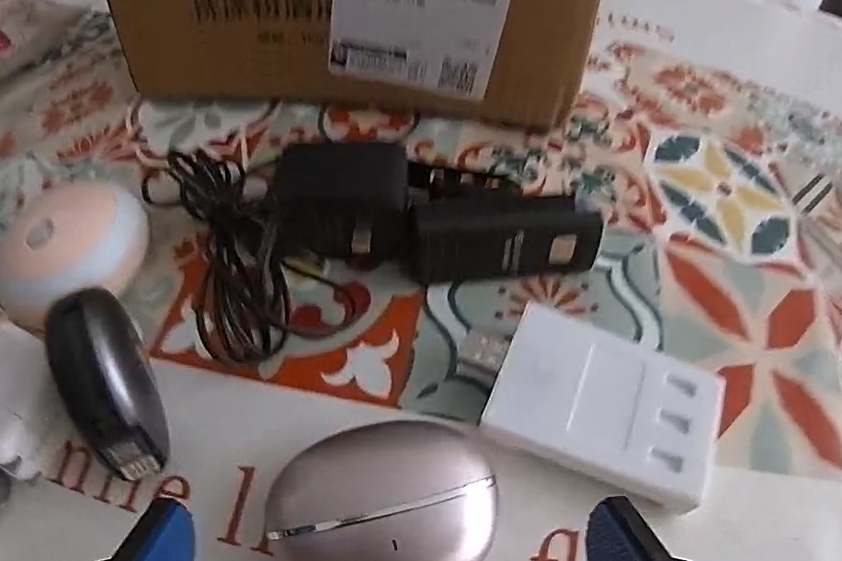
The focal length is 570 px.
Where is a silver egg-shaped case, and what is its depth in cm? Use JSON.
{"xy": [381, 528], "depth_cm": 13.8}
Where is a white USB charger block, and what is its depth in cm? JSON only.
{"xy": [608, 408], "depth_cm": 16.6}
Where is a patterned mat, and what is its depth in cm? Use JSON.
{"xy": [841, 289], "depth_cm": 21.3}
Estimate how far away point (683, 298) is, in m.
0.209
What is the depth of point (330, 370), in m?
0.193
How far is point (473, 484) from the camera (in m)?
0.146
